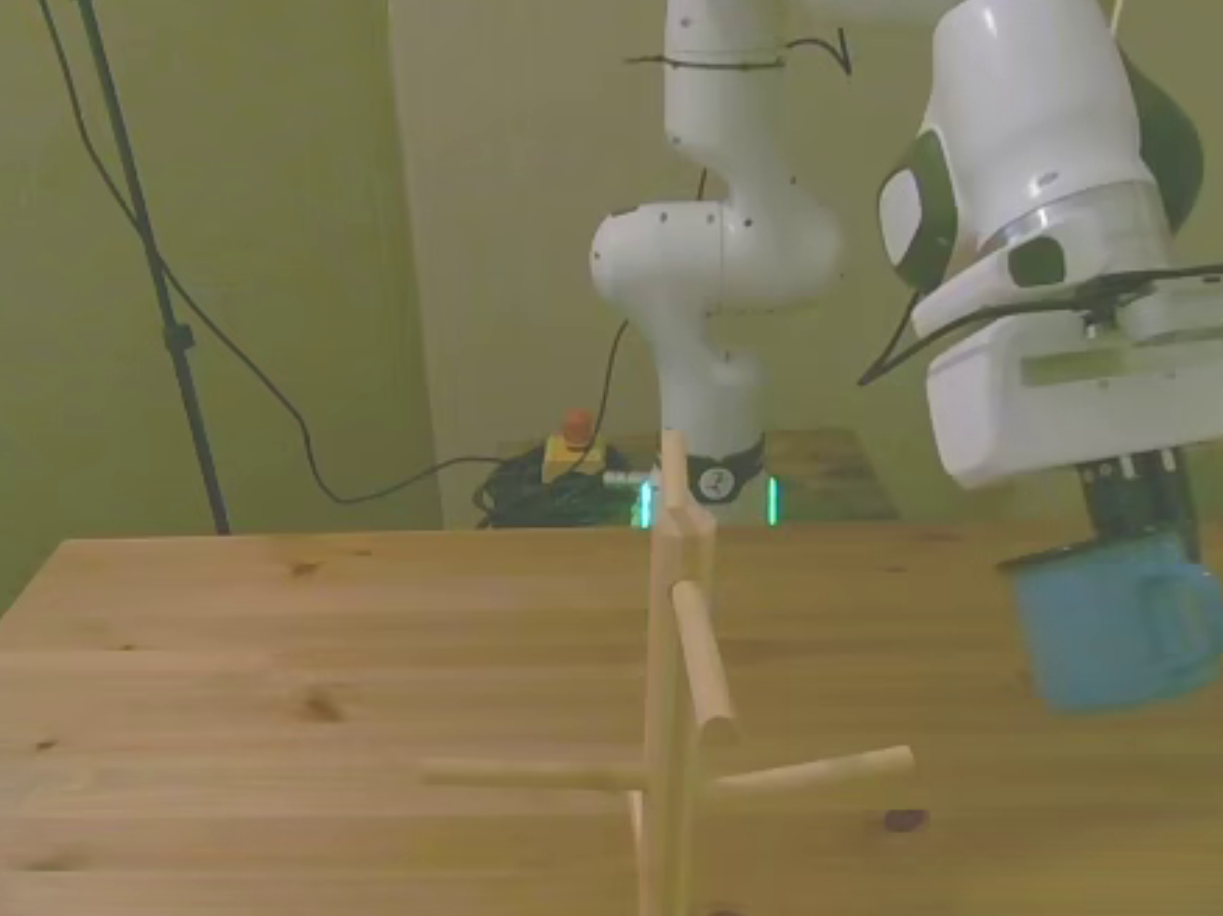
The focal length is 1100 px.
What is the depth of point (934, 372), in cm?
54.0
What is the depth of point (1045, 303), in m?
0.52
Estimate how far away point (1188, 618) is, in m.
0.54
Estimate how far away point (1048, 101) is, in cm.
53.1
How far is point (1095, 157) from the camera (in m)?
0.53
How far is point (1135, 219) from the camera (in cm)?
52.2
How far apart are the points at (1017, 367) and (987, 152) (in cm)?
11.9
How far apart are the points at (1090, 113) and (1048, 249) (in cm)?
7.5
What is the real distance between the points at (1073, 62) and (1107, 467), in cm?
19.5
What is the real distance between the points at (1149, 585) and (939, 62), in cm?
29.4
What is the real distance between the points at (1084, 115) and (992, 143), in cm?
4.2
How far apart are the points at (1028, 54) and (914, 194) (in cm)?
9.0
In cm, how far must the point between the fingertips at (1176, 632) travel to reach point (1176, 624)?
1.3
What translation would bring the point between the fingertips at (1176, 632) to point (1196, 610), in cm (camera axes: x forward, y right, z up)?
-0.8, 0.5, 1.1
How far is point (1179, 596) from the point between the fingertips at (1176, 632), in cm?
2.1
